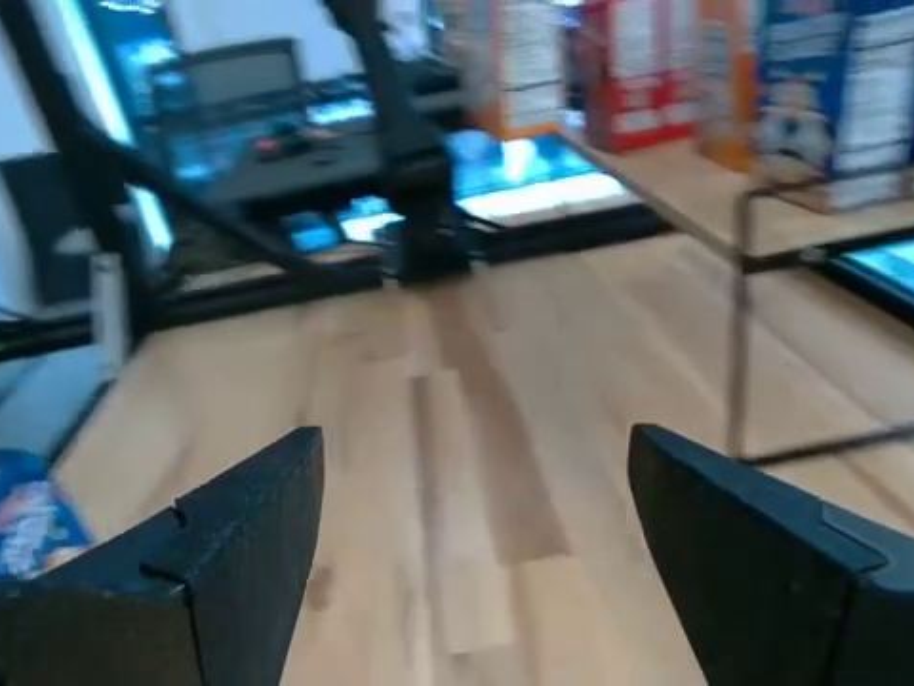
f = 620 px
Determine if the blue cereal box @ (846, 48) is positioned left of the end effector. No
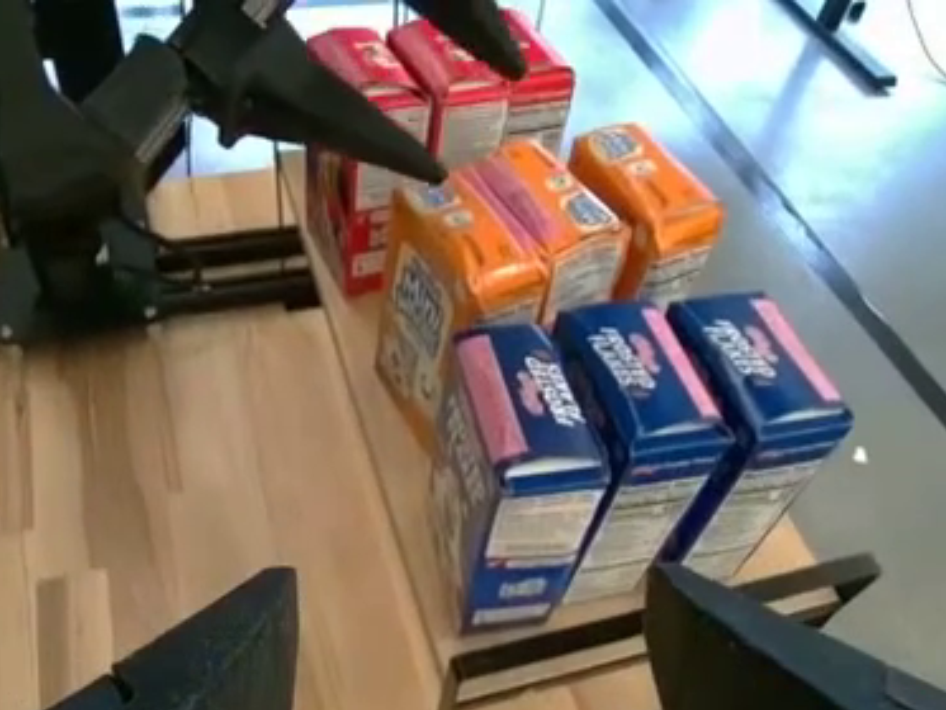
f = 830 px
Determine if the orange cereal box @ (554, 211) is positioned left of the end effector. No
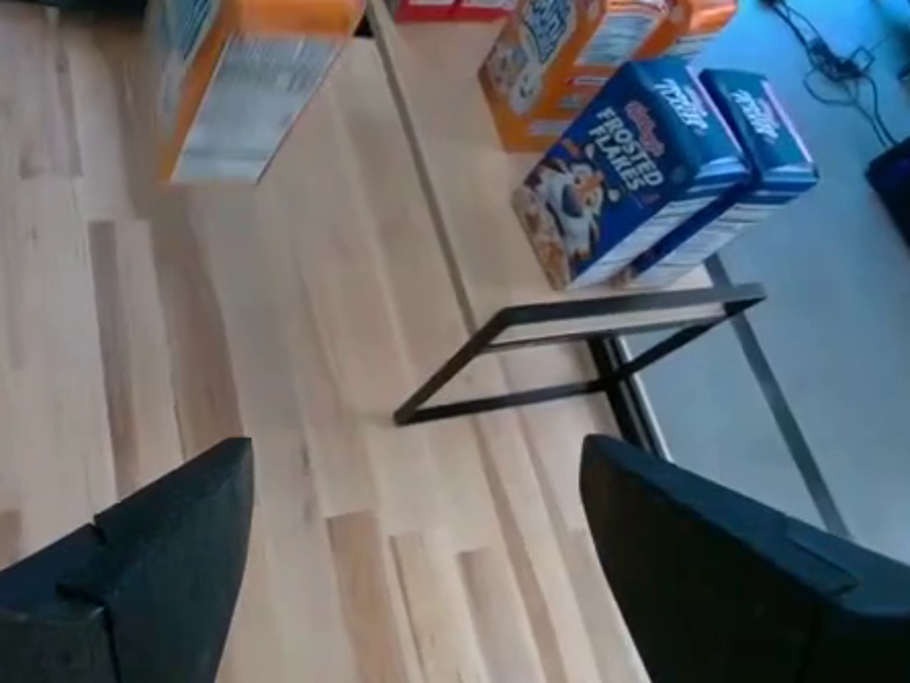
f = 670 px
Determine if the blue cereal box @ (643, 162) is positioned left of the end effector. No
